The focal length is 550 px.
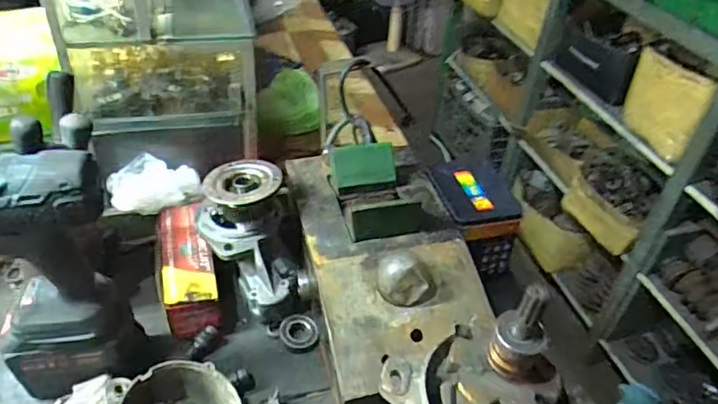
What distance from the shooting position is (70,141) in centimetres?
58.4

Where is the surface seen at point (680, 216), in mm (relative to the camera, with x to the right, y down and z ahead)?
(786, 35, 1336)

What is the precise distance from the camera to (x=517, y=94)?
1916mm

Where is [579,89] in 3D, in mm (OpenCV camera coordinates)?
(654, -335, 1620)

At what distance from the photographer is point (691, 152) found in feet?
4.118

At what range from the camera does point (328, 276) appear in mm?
600

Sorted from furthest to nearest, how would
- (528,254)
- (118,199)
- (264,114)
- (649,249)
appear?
(528,254)
(649,249)
(264,114)
(118,199)

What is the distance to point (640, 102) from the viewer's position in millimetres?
1373

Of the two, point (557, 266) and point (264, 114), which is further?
point (557, 266)

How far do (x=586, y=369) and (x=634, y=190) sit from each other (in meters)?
0.632

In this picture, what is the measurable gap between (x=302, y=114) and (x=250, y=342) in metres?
0.490

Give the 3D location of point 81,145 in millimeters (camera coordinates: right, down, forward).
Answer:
(-302, -61, 595)

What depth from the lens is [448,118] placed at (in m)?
2.282

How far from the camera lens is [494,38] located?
89.18 inches

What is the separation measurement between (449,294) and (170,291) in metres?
0.323

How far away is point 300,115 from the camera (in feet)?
3.380

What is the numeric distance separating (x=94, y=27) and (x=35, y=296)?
344 millimetres

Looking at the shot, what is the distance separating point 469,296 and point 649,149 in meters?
0.964

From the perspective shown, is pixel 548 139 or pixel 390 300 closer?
pixel 390 300

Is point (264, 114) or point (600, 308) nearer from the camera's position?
point (264, 114)

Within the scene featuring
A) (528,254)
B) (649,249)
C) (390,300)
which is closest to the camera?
(390,300)

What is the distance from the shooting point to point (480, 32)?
7.633ft

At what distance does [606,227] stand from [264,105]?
3.316ft
